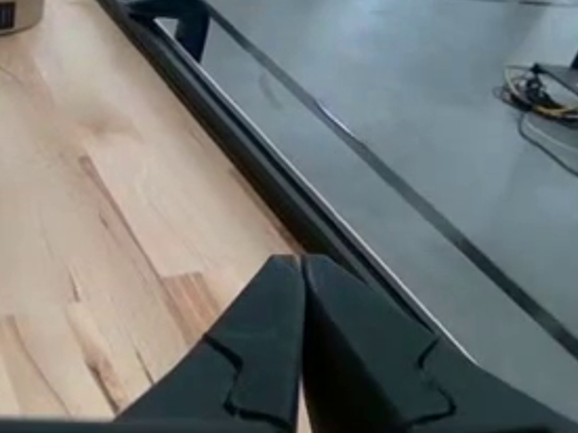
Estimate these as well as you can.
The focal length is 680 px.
What is the distance between the camera and the surface at <408, 64> (meters)?
It's 3.23 m away.
Report the depth value at the surface at <431, 165>. I need it in meters.
The surface at <431, 165> sits about 2.49 m away.
From the camera, how far is the surface at <532, 104> (meters)?
3.13 m, roughly.
What's the as-the-crow-flies distance from the surface at <349, 289> to the surface at <532, 104> (meters)?
About 3.27 m apart.
From where this photo was taken, how far away is the surface at <362, 76> (meters)?
I'd say 2.96 m.
